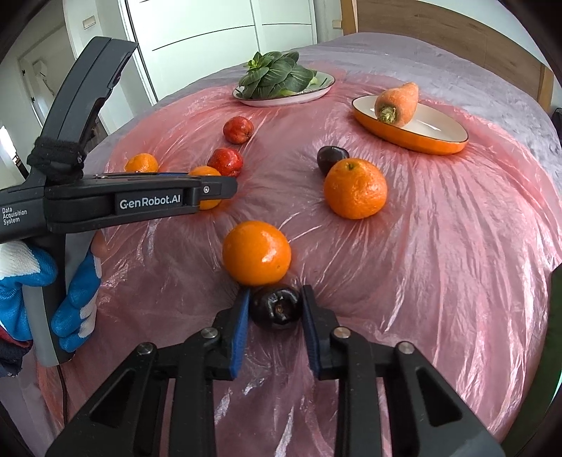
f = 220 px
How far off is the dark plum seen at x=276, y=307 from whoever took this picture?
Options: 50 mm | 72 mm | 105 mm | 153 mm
105 mm

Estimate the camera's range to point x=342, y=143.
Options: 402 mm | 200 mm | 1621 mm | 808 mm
200 mm

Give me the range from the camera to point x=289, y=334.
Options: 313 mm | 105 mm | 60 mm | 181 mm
105 mm

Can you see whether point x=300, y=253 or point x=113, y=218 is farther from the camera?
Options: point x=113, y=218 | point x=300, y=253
point x=300, y=253

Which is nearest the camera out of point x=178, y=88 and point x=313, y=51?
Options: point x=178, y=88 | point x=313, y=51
point x=313, y=51

